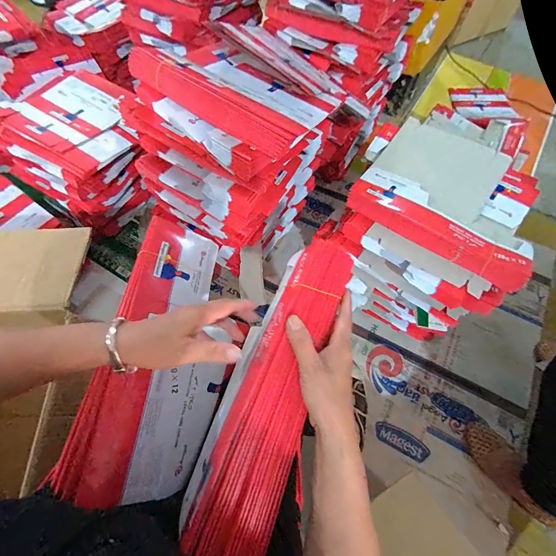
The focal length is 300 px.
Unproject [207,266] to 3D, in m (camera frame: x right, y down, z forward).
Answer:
(-0.111, -0.019, 0.467)

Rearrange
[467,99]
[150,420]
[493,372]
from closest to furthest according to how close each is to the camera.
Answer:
[150,420] < [493,372] < [467,99]

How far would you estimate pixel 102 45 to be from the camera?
1.15 m

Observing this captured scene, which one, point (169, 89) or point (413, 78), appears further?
point (413, 78)

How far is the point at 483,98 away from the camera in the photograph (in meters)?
1.39

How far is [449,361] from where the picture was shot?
0.85 m

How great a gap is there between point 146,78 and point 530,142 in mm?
1501

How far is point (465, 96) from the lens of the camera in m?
1.39

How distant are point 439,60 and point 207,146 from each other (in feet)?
4.81

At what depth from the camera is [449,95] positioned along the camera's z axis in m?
1.39

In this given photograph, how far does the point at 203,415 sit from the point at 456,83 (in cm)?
178.3

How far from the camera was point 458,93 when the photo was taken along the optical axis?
139.2 cm

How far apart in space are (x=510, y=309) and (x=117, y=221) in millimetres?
1325

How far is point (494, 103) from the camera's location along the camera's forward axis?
1382mm

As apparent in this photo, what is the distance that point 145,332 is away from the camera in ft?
0.94

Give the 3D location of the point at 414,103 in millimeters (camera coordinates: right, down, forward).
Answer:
(604, -775, 1317)

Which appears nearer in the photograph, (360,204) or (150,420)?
(150,420)

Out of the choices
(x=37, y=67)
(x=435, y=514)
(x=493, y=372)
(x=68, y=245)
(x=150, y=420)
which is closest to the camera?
(x=150, y=420)

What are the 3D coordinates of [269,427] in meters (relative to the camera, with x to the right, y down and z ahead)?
(-0.008, 0.149, 0.296)

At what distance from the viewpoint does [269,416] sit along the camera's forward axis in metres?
0.30

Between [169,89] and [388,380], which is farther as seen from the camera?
[388,380]

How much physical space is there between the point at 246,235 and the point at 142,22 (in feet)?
2.89

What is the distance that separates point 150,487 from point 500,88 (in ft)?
6.49
